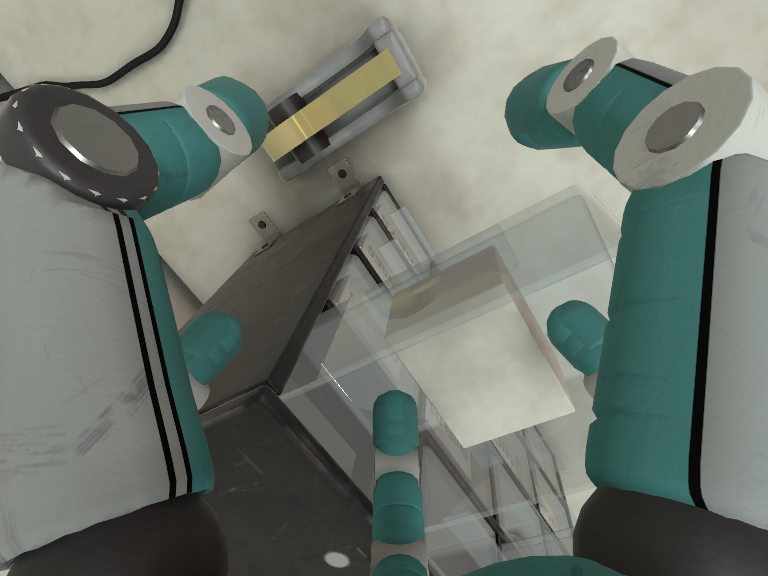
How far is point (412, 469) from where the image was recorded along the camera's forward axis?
0.163m

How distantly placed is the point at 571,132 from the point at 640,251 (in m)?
0.050

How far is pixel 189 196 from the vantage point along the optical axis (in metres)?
0.080

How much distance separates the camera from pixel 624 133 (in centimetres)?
6.5

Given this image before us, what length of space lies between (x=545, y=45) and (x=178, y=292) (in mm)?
436

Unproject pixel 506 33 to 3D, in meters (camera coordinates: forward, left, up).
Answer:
(0.347, -0.095, 0.198)

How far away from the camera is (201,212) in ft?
1.485

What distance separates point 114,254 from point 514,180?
1.277 ft

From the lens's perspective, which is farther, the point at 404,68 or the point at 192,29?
the point at 192,29

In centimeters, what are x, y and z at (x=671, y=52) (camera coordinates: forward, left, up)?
(33.9, -21.9, 17.9)

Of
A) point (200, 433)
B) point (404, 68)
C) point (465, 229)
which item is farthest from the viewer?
point (465, 229)

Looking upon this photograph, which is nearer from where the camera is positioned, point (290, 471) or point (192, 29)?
point (290, 471)

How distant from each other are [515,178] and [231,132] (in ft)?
1.146

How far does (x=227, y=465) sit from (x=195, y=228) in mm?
349

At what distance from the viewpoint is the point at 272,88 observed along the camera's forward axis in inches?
15.28

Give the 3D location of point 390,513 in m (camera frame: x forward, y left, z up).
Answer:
(0.150, -0.002, -0.076)

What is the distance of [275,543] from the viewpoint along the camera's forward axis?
0.188 metres

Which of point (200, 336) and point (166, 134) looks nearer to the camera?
point (166, 134)

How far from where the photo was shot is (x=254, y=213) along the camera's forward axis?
44.6cm

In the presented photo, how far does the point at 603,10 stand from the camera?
1.091 ft

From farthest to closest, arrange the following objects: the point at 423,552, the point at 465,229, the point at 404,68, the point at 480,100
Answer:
the point at 465,229
the point at 480,100
the point at 404,68
the point at 423,552

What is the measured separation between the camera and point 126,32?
382mm

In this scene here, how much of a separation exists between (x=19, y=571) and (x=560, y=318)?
0.142m
